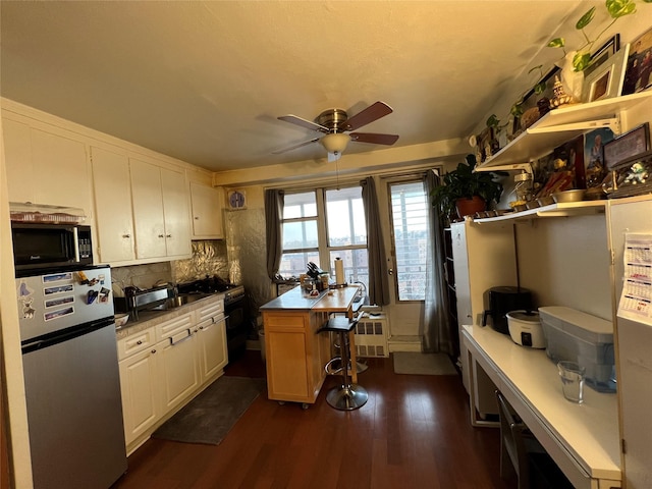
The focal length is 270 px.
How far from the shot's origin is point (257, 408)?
8.29 ft

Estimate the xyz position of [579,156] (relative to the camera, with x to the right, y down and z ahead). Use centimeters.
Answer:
(130, -45, 140)

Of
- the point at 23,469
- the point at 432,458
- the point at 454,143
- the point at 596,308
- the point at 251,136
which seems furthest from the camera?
the point at 454,143

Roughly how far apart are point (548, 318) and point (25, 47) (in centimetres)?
302

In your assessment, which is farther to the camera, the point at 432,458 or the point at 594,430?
the point at 432,458

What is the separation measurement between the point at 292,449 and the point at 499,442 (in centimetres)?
149

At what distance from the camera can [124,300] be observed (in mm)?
2406

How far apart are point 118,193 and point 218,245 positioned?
1643mm

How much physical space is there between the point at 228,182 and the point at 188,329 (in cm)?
204

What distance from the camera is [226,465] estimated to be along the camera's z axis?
190 cm

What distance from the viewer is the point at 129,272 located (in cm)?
280

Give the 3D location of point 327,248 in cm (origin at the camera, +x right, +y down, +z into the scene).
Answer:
(2, 5, 389)

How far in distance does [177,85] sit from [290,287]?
2.75 metres

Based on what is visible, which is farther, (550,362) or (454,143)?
(454,143)

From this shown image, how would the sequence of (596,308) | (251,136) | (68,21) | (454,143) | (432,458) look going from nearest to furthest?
1. (68,21)
2. (596,308)
3. (432,458)
4. (251,136)
5. (454,143)

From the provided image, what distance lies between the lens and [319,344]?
8.93 ft

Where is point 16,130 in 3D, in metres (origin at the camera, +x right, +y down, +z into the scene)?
(-2.00, -0.74, 1.77)

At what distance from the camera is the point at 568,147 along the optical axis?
4.82 ft

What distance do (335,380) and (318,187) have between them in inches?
96.2

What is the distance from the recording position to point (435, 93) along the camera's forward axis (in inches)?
79.6

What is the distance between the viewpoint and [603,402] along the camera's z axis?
1.16 m

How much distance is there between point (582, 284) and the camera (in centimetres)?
153
